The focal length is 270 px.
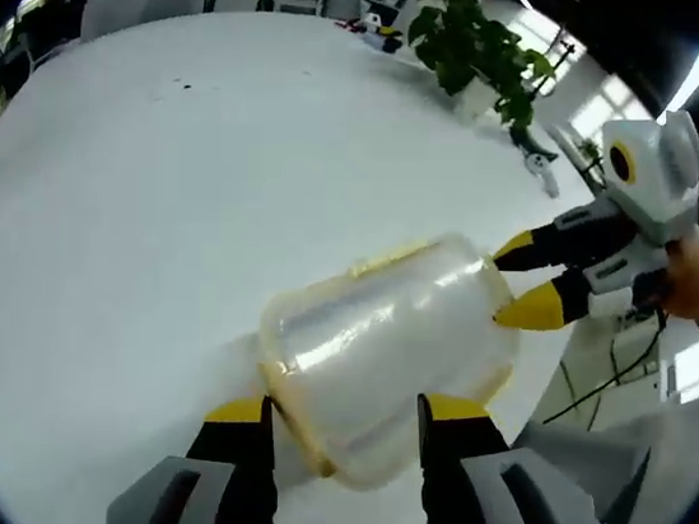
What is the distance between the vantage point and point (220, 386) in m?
0.15

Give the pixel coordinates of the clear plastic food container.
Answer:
(378, 341)

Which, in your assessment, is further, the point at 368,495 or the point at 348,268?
the point at 348,268

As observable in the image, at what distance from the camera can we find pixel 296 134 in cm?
29.1

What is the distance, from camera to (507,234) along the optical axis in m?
0.36

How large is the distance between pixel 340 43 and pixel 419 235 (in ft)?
2.04

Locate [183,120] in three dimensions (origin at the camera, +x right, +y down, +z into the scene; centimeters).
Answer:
(-19.5, -17.1, 24.4)

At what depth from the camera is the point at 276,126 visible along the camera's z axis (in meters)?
0.29

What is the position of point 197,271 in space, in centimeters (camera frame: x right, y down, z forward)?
(-11.5, 0.6, 18.2)

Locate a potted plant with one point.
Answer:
[480, 48]

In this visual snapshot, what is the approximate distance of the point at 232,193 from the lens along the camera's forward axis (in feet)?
0.73

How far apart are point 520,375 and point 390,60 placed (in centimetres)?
78.0

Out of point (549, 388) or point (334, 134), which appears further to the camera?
point (549, 388)

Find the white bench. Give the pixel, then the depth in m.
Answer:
[124, 195], 0.180 m

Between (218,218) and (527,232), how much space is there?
0.26 meters

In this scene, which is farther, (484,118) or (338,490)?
(484,118)

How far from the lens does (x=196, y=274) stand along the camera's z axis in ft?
0.59

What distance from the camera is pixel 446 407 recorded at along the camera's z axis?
0.09 metres

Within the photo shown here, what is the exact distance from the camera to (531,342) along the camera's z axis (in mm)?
282

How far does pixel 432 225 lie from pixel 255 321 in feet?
0.71
